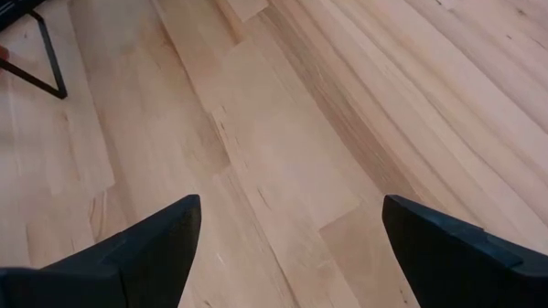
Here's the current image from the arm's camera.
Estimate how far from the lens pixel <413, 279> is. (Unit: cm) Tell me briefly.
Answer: The camera's distance to pixel <413, 279> comes out to 9.0 centimetres.
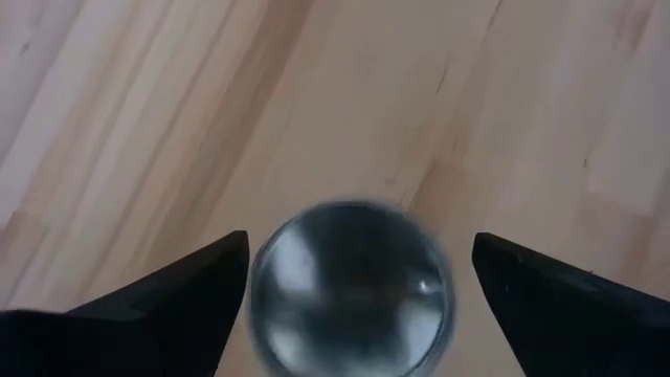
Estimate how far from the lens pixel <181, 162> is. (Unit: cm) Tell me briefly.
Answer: The camera's distance to pixel <181, 162> comes out to 21.6 centimetres.
